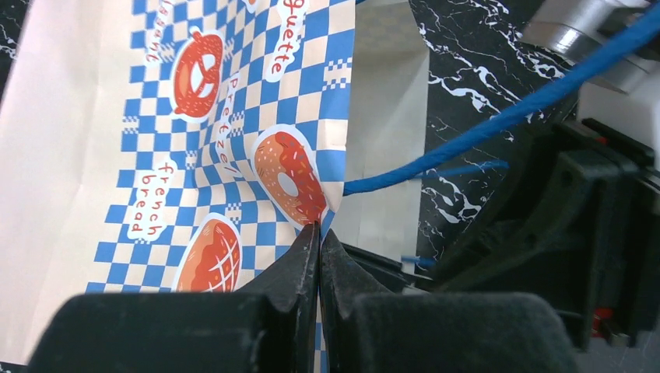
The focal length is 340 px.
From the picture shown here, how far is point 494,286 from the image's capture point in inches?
6.61

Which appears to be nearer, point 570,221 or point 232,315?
point 232,315

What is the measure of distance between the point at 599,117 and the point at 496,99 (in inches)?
12.09

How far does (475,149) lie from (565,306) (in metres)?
0.28

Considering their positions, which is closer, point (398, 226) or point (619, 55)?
point (619, 55)

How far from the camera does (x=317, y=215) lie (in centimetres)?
13.2

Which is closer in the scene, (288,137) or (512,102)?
(288,137)

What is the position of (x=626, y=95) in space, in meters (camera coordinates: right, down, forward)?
(0.122, -0.038, 0.134)

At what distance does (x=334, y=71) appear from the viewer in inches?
4.85

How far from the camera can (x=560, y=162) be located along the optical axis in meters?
0.14

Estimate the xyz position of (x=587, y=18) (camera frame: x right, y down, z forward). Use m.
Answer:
(0.096, -0.063, 0.121)

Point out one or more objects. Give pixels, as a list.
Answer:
- blue cord handle (468,135)
- paper bag (194,116)

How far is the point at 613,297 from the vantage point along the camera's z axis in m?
0.15

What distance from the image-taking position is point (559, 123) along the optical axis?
0.17 m

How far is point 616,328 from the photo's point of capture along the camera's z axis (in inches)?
6.09

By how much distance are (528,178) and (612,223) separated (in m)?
0.05

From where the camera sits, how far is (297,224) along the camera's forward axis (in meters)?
0.15

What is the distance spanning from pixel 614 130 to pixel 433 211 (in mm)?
244
